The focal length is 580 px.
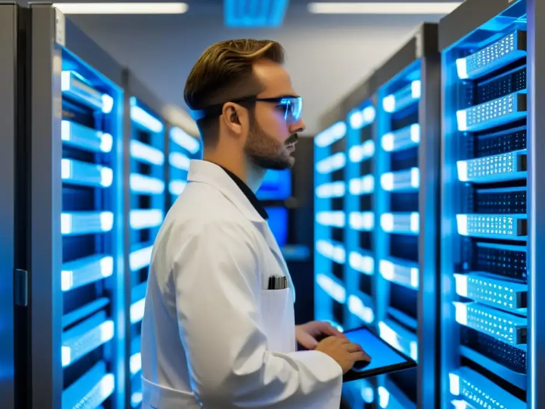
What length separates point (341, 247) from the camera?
161 inches

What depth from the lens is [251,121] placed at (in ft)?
5.06

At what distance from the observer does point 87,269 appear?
2.38m

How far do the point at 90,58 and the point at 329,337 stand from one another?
1.52 meters

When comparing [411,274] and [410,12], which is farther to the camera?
[410,12]

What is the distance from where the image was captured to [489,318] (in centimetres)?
184

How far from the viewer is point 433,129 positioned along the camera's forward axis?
2.17 metres

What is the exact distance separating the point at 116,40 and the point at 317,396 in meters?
4.49

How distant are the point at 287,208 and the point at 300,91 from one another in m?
1.07

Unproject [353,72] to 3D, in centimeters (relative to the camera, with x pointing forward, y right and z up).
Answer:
(529, 73, 119)

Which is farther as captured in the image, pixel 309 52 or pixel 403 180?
pixel 309 52

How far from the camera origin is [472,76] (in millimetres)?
2062

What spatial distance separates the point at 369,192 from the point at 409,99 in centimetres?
92

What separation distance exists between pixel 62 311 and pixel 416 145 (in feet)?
5.31

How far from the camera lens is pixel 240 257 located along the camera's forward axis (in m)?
1.28

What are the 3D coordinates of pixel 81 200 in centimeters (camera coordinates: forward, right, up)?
(267, -88, 2)

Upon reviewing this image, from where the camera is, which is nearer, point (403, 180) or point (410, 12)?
point (403, 180)

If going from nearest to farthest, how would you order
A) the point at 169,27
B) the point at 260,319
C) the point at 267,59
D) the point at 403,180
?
the point at 260,319 → the point at 267,59 → the point at 403,180 → the point at 169,27

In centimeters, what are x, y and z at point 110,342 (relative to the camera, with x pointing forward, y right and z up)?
(286, -80, -68)

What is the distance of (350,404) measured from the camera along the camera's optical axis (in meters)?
3.99

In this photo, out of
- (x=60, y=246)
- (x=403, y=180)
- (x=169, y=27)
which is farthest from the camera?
(x=169, y=27)

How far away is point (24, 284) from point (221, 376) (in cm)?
103

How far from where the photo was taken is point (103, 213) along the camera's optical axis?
2.67 m
